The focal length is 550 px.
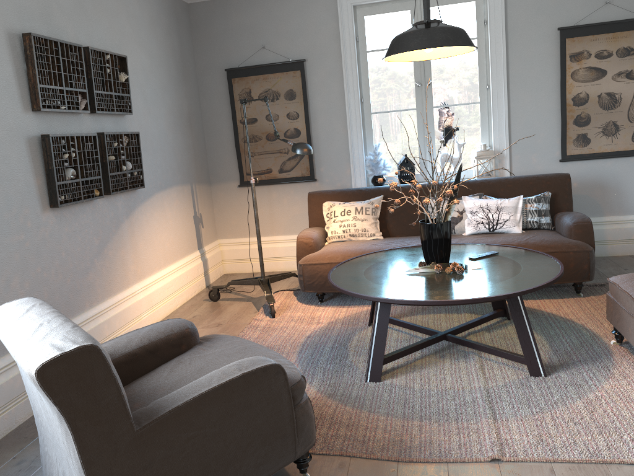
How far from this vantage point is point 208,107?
5389 millimetres

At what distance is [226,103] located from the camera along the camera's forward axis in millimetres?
5349

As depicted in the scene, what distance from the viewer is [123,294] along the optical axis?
12.5ft

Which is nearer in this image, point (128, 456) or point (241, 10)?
point (128, 456)

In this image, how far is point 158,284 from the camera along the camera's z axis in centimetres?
430

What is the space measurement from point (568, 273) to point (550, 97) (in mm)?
1821

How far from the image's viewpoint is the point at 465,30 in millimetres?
4872

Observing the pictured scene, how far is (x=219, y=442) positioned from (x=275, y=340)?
1.75 metres

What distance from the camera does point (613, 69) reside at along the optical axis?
4637 mm

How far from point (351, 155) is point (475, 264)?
2.31 m

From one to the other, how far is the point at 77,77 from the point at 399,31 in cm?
287

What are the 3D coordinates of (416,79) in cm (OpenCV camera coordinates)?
(91, -142, 502)

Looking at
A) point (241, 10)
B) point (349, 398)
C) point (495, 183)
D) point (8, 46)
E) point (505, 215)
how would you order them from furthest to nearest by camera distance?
point (241, 10) > point (495, 183) > point (505, 215) > point (8, 46) > point (349, 398)

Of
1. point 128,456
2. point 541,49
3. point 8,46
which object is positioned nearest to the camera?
point 128,456

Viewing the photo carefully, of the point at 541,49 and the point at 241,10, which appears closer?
the point at 541,49

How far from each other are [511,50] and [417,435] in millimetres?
3707

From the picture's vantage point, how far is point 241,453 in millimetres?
1806

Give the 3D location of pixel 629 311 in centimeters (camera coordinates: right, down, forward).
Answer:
(152, 37, 267)

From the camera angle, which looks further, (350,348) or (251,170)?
(251,170)

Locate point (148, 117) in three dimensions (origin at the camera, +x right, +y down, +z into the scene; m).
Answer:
(-1.33, -0.93, 4.36)

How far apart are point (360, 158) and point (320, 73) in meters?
0.88

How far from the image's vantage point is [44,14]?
3.20 m

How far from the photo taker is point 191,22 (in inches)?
207
